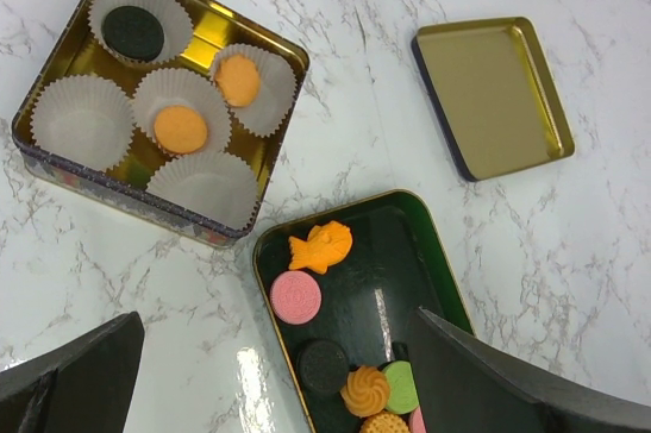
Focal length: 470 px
If the paper cup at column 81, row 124 is dragged toward the round orange cookie at column 367, row 389, which side of the paper cup leads, left or right? Answer: right
To slide the pink cookie at column 295, row 290 horizontally in the image until it touches the paper cup, which way does the pink cookie at column 295, row 290 move, right or left? Answer: left
If someone viewed this photo upside down, would the pink cookie at column 295, row 290 look higher than the paper cup to them? Answer: yes
